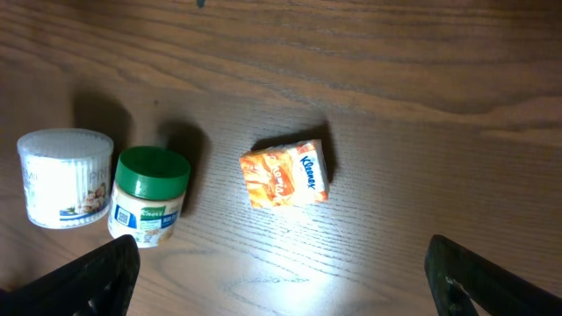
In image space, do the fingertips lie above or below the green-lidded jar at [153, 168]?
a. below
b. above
a. below
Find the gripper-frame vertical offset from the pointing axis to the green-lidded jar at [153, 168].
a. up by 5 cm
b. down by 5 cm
b. down by 5 cm
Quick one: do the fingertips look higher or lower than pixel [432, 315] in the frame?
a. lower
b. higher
b. higher
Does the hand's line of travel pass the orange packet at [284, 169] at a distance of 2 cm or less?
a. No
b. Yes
a. No
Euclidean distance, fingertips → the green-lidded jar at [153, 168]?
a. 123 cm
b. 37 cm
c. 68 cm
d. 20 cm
d. 20 cm
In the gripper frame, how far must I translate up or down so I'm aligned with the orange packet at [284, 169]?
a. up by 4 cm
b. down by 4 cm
b. down by 4 cm
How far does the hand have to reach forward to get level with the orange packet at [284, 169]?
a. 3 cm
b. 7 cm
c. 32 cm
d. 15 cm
d. 15 cm
